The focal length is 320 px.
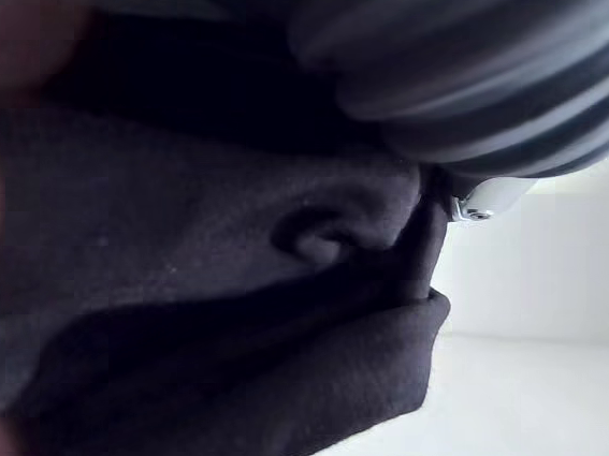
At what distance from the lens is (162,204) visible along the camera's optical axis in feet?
0.241

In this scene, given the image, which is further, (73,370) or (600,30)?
(73,370)

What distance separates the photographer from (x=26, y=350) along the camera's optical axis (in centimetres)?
8.4

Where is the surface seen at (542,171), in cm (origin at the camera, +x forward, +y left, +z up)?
(8.1, -6.2, 1.5)

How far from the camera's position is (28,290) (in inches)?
2.77

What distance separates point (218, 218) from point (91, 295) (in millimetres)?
33

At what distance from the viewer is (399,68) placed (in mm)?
65

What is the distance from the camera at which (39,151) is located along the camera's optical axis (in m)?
0.067

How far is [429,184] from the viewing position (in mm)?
104

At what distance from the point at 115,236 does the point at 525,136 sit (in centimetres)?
9.2

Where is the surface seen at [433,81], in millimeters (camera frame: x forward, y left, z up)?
(63, -25, 29)

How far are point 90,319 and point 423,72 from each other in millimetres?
97

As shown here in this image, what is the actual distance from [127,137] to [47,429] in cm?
9.0

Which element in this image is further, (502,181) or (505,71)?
(502,181)

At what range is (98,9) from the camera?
0.095 metres

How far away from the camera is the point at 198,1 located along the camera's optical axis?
0.094m

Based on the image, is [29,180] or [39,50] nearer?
[29,180]

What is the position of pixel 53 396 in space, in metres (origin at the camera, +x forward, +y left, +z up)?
(0.093, 0.070, -0.047)

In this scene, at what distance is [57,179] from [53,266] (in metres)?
0.018

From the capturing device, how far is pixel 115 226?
0.234 feet
